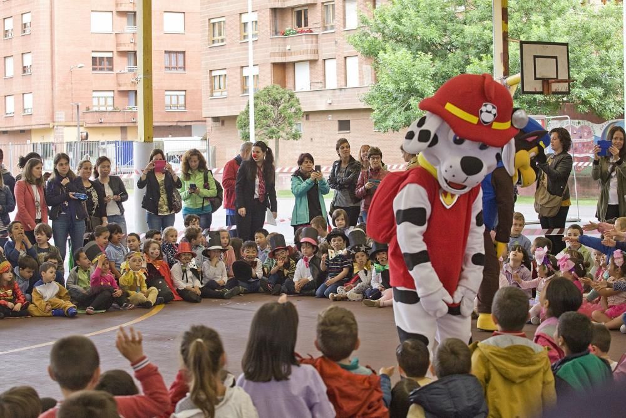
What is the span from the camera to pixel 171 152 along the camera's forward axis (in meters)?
39.8

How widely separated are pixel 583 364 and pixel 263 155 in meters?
7.88

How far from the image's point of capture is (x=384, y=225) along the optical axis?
504cm

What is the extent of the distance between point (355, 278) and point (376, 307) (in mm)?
836

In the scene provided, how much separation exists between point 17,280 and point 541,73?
8.70m

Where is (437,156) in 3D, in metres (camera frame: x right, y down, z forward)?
(0.69, -0.29, 4.86)

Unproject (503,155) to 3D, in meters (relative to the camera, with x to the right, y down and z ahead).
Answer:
(1.43, -0.40, 6.58)

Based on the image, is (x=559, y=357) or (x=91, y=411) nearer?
(x=91, y=411)

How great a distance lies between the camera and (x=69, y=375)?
346cm

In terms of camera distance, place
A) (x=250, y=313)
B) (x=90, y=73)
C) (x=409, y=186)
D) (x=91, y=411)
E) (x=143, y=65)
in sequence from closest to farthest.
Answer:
(x=91, y=411) < (x=409, y=186) < (x=250, y=313) < (x=143, y=65) < (x=90, y=73)

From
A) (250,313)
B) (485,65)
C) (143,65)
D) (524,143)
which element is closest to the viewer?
(524,143)

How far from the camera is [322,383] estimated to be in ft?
12.4

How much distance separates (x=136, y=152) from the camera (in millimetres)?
12328

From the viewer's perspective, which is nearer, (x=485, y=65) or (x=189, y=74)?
(x=485, y=65)

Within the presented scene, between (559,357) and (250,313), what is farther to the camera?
(250,313)

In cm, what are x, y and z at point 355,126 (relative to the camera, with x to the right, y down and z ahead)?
(203, -394, 4206)

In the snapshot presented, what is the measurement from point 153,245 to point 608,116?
2225cm

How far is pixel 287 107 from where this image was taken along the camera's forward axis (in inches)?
1583

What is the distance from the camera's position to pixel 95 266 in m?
9.45

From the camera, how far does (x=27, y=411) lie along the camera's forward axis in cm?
317

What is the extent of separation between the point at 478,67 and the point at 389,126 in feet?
17.0

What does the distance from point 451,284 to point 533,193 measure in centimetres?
1841

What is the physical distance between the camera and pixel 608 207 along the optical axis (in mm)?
9891
